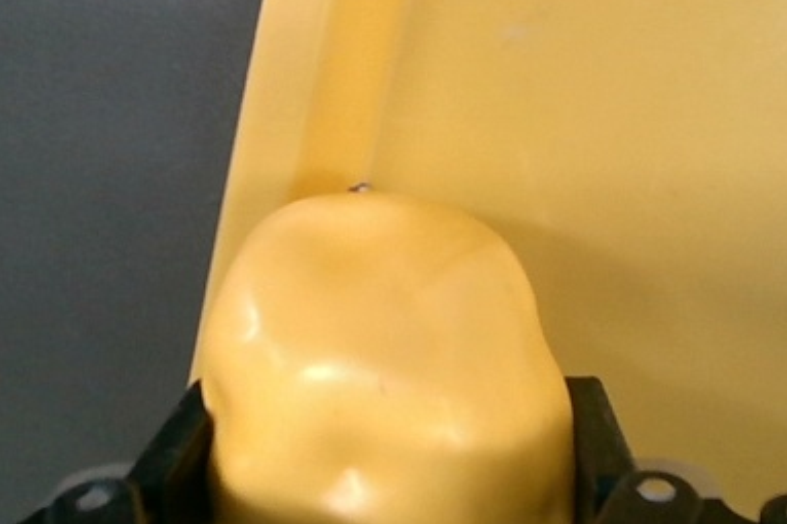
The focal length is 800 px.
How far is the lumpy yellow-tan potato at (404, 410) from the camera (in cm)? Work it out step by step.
Physical size ≈ 6.0 cm
Opposite edges: (210, 410), (568, 410)
Apparent size = 568 - 210 = 358 px
Depth = focal length * physical size / apparent size = 800 * 6.0 / 358 = 13.4 cm
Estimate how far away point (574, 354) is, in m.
0.194
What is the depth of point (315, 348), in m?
0.127
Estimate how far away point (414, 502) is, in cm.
11.9
